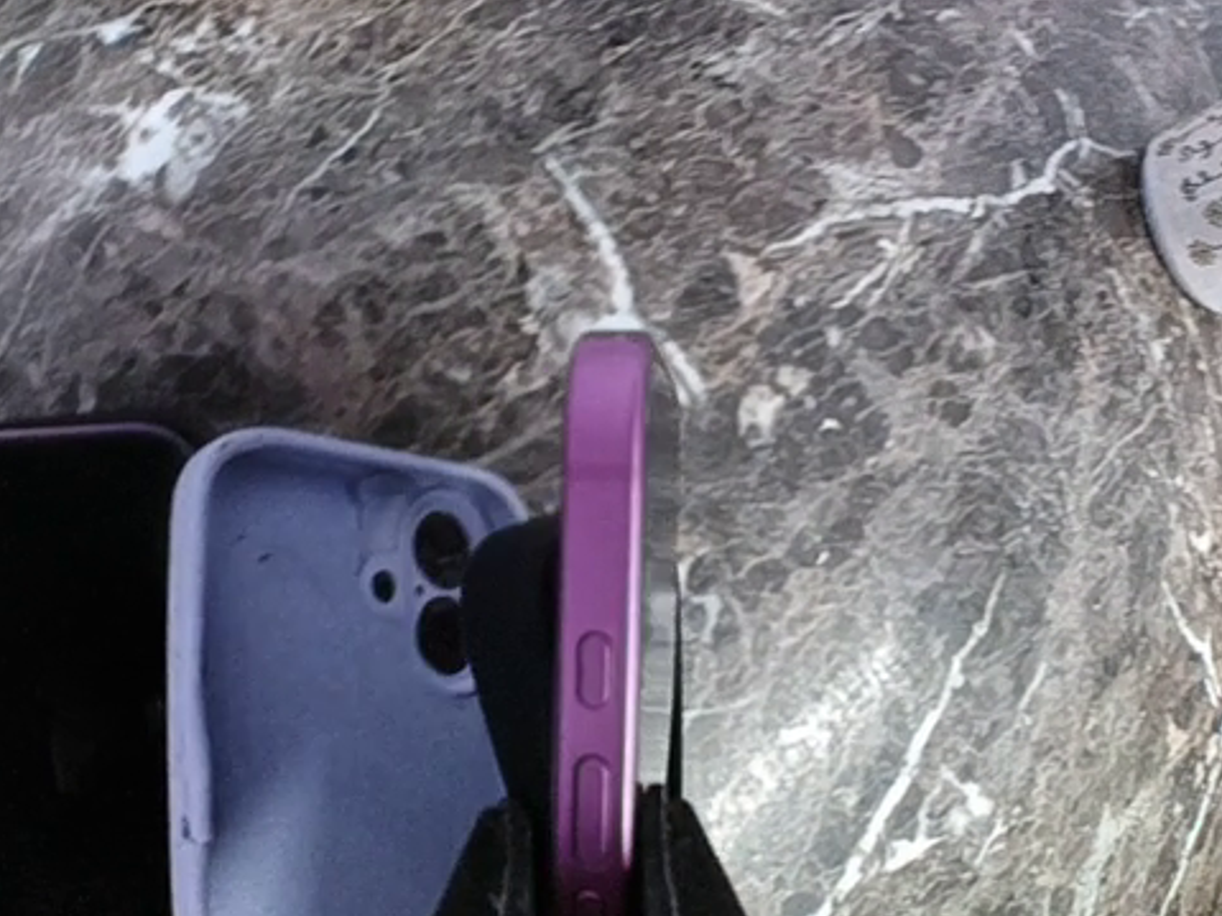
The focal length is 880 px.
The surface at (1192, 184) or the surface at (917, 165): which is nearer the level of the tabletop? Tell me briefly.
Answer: The surface at (917, 165) is lower.
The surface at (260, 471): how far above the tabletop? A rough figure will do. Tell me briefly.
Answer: It's 1 in up.
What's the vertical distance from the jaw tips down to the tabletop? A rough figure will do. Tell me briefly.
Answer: The tips are 3 in up.
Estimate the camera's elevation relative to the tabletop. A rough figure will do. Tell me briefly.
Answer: It's 7 in up.
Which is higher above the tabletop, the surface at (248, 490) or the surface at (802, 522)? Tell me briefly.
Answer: The surface at (248, 490) is higher.
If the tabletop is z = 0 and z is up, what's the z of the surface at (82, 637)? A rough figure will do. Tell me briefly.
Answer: It's 1 in up.
